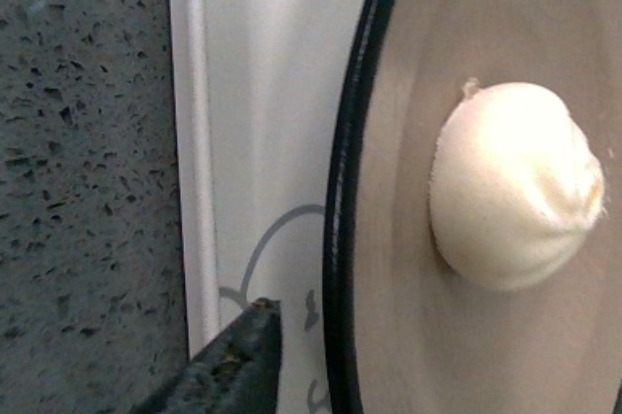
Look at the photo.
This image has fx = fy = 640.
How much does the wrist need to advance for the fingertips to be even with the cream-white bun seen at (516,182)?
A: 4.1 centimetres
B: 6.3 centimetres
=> B
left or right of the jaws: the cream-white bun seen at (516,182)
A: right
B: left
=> A
